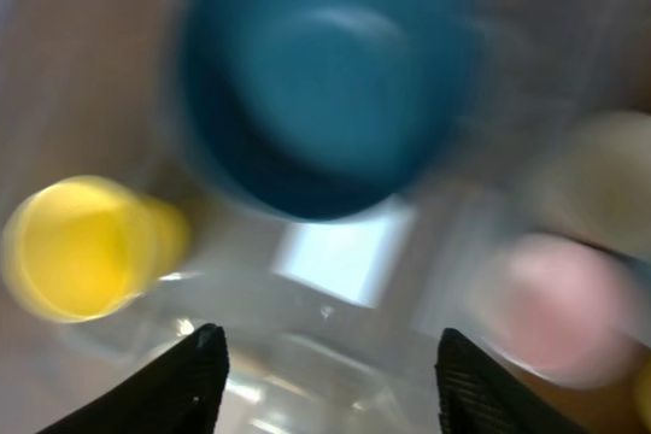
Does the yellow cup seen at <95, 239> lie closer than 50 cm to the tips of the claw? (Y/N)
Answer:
Y
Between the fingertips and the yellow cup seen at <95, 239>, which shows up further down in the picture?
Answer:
the fingertips
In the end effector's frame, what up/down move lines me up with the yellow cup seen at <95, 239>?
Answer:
down by 4.0 cm
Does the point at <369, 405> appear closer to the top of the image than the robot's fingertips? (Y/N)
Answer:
N
